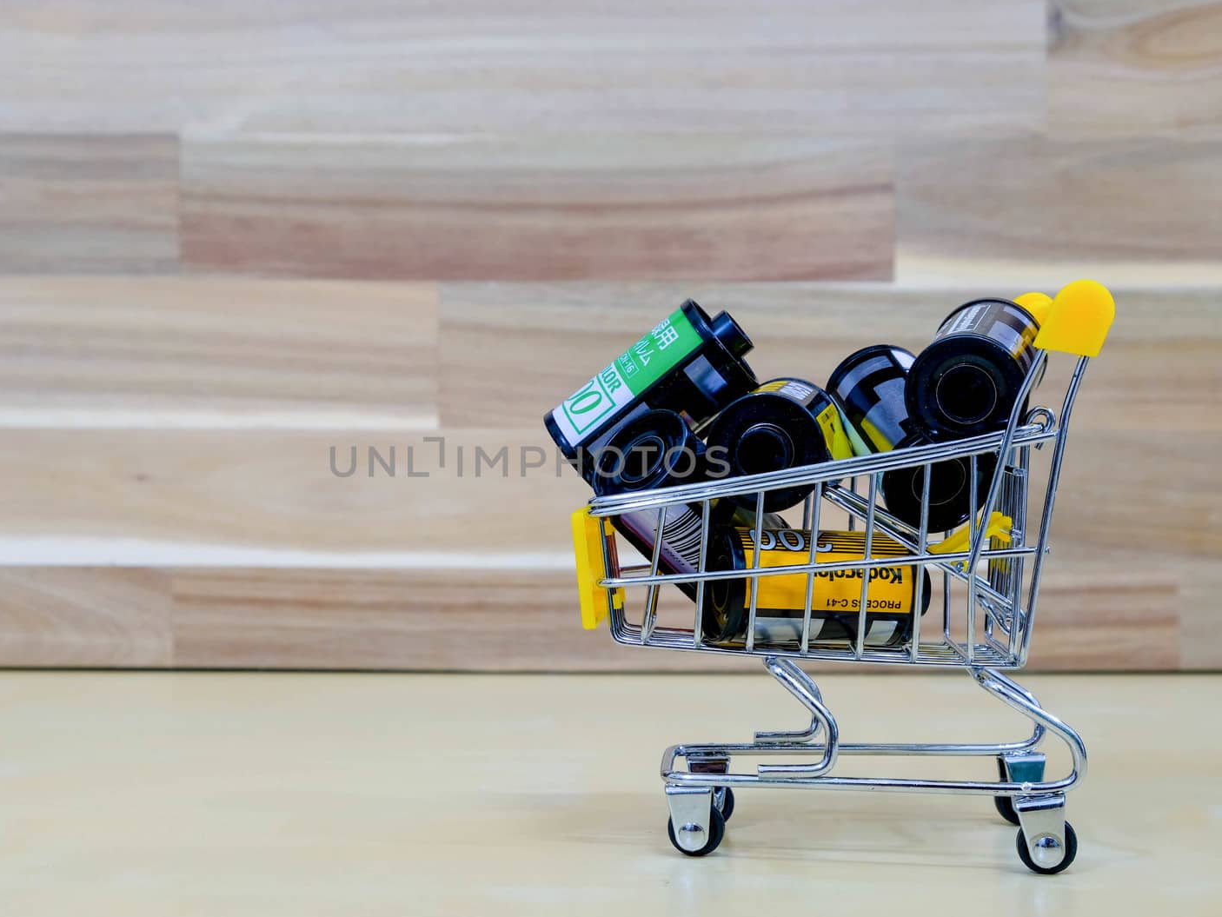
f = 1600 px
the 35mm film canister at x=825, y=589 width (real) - 1 inch
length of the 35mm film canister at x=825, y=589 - 2 inches
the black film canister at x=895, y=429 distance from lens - 13 inches
